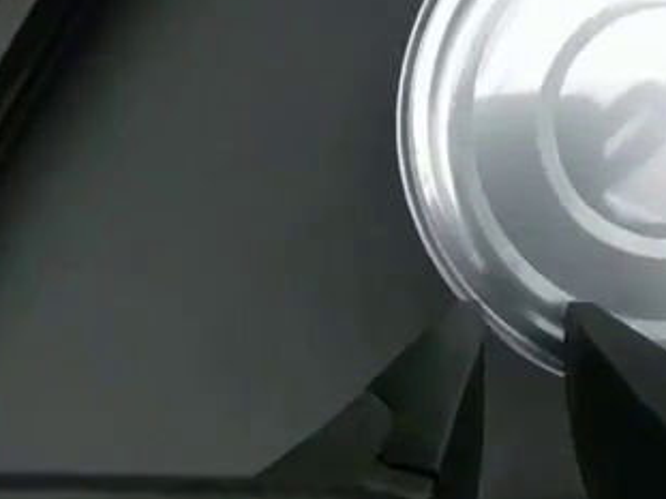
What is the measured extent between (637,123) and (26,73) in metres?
0.12

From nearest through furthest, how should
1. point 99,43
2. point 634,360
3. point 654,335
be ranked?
1. point 634,360
2. point 654,335
3. point 99,43

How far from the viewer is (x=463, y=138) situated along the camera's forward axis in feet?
0.42

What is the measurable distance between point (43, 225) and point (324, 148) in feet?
0.20

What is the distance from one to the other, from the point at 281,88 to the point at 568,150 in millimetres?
58

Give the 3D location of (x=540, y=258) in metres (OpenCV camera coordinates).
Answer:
(0.039, 0.002, 0.126)

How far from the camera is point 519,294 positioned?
127 millimetres

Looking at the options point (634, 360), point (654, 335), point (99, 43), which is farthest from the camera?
point (99, 43)

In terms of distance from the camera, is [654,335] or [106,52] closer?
[654,335]

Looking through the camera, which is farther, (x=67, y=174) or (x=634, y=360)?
(x=67, y=174)

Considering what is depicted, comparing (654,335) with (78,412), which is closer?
(654,335)

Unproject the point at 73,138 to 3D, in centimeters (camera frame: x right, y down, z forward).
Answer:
(-5.1, -2.3, 15.1)

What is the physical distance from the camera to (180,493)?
0.125 ft

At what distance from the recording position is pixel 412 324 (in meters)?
0.14

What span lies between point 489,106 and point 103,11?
0.08m

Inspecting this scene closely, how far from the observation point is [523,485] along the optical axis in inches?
5.52

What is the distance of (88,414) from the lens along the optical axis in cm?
15.6

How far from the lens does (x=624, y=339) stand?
84mm

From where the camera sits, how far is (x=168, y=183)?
14.8 cm

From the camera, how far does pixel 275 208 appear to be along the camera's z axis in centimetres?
14.4

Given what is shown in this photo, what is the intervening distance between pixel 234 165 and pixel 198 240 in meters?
0.02

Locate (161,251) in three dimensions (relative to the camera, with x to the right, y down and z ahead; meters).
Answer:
(-0.034, 0.000, 0.149)
